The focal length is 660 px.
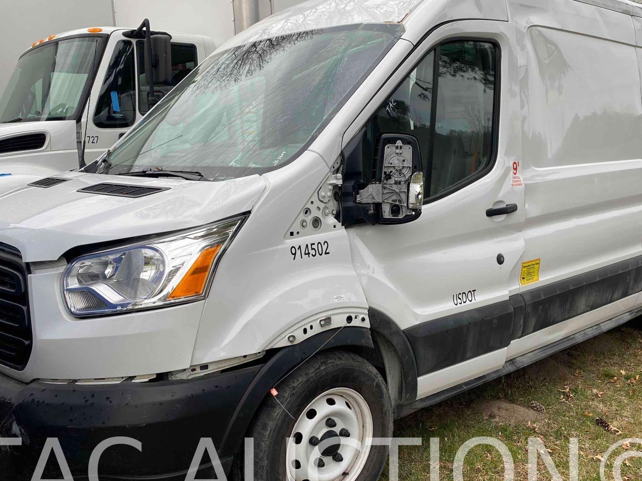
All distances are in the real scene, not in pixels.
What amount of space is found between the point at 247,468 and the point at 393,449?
1.11 metres

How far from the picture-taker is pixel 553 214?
396 cm

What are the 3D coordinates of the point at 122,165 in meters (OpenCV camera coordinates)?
(-1.07, -0.41, 3.61)

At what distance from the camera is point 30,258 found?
2.55 m

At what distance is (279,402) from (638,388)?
10.1 feet

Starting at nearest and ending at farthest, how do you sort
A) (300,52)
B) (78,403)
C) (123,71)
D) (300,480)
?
(78,403) < (300,480) < (300,52) < (123,71)

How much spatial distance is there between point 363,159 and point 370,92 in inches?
12.1

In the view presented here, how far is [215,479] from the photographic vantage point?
2.60 metres

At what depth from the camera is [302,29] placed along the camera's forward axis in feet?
12.0

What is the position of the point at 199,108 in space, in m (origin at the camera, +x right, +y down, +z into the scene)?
(-0.67, -0.73, 3.66)

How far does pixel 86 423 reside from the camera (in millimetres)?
2414

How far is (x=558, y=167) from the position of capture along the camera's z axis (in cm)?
399

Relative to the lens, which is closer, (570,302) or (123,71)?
(570,302)

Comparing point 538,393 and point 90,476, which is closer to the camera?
point 90,476

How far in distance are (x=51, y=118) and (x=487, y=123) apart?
159 inches

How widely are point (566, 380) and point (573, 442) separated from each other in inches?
38.7

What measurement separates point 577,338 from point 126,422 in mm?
3104

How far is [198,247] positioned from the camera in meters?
2.52

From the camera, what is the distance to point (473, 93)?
352 centimetres

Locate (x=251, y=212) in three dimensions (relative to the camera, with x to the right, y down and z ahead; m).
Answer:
(-0.27, -0.11, 2.63)

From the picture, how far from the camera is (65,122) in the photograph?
587 cm

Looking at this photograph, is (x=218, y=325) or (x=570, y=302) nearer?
(x=218, y=325)

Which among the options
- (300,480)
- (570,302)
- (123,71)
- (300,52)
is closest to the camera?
(300,480)
